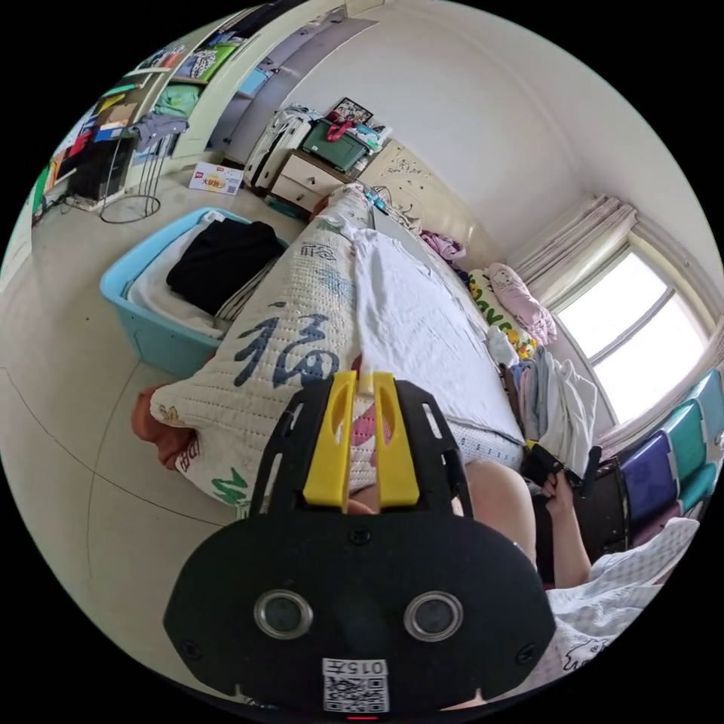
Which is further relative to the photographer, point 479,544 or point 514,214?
point 514,214

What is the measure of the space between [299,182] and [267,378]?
72.75 inches

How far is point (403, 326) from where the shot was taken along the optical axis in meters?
0.313

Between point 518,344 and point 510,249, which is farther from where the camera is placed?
point 510,249

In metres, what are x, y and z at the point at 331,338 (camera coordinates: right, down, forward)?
(-0.032, -0.030, 0.207)

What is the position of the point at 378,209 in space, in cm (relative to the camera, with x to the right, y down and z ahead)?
(10.0, -114.0, 125.7)

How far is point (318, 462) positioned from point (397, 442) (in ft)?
0.102

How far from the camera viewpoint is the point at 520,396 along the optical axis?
610mm

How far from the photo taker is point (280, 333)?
0.184 meters

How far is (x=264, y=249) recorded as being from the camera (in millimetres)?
538

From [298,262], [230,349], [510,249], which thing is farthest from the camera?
[510,249]

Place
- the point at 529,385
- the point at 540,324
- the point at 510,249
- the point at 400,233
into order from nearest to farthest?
1. the point at 529,385
2. the point at 400,233
3. the point at 540,324
4. the point at 510,249

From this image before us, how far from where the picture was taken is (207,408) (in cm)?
14.2

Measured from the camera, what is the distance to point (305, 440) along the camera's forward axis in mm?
78

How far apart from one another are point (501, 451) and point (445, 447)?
401 millimetres

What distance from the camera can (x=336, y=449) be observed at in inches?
2.98

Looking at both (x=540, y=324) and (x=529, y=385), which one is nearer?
(x=529, y=385)

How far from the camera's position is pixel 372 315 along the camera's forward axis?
27.3 centimetres

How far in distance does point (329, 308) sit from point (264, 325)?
0.260 feet

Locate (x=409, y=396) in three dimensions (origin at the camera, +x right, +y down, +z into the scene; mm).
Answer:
(22, 13, 101)

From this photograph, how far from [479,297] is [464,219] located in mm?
1081

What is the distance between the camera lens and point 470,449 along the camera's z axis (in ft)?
0.948

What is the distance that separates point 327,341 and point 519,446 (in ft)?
1.748
